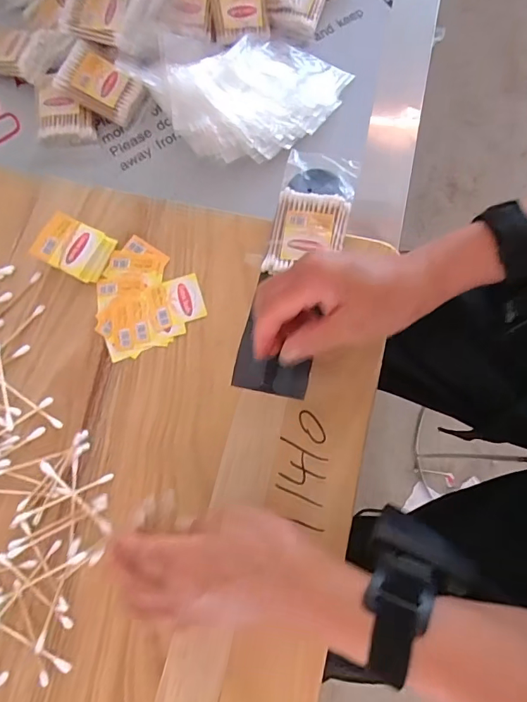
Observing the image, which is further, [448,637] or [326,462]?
[326,462]

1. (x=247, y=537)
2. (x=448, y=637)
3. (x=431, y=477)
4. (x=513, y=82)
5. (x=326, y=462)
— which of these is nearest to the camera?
(x=448, y=637)

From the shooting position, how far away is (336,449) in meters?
0.340

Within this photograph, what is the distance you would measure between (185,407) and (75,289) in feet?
0.445

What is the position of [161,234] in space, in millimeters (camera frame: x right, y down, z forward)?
(-81, -99, 395)

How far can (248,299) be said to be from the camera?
1.235 ft

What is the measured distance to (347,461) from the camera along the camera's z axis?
1.103ft

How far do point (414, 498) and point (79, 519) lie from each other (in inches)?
23.90

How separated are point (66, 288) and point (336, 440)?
253 millimetres

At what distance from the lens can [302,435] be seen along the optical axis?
1.132 ft

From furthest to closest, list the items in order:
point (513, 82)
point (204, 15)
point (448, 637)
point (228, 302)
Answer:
point (513, 82)
point (204, 15)
point (228, 302)
point (448, 637)

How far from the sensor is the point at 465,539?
35.0 centimetres

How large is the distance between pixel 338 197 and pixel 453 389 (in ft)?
0.625

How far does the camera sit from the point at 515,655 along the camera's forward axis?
21.0cm

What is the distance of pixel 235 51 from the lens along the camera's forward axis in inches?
17.83

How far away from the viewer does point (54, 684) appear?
0.328 meters

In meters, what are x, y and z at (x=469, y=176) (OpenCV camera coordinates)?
(0.455, -0.379, 0.917)

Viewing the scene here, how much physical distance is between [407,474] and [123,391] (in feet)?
2.034

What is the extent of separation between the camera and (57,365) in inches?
15.00

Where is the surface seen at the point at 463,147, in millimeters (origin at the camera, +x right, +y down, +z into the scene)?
(448, -447, 929)

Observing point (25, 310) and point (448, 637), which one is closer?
point (448, 637)

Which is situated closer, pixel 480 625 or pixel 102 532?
pixel 480 625

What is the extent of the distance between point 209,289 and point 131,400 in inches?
4.20
